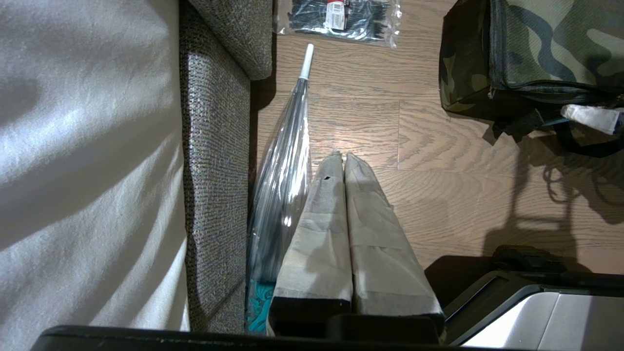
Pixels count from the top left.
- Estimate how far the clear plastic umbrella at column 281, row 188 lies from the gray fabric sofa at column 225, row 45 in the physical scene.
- Around 27.3 cm
